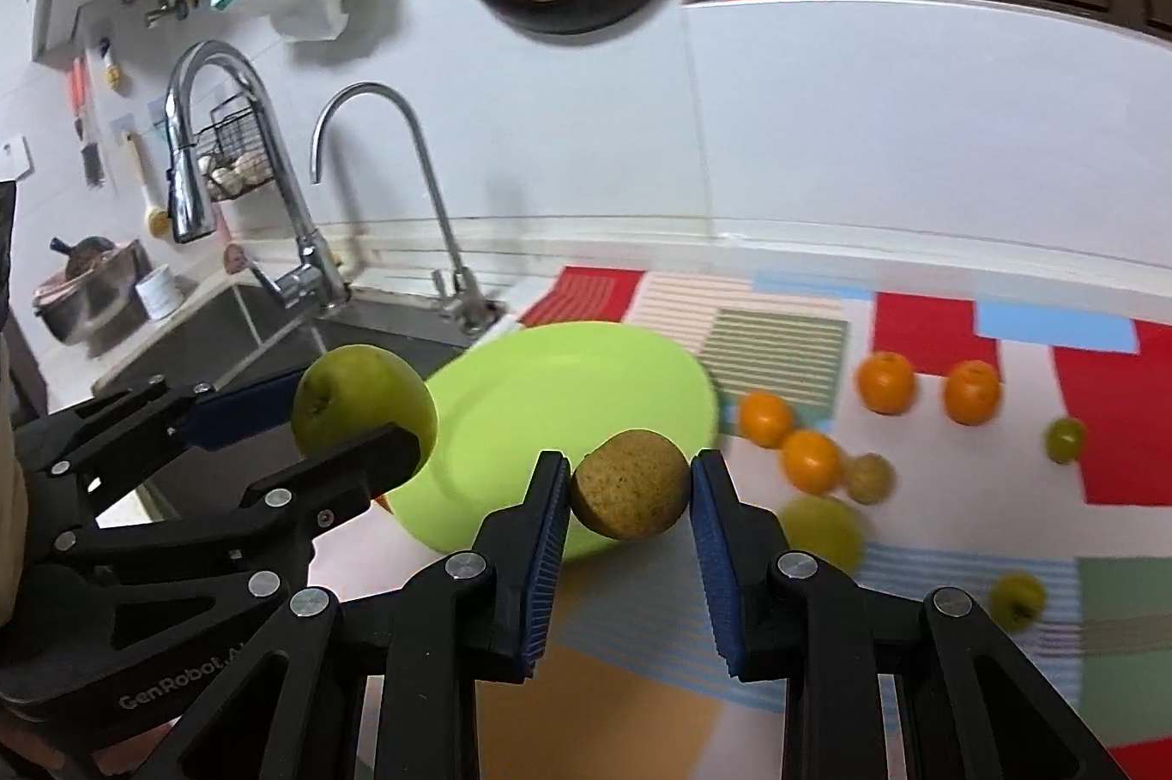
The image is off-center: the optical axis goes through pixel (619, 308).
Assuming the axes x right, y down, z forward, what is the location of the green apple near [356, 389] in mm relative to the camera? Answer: (-82, 20, 144)
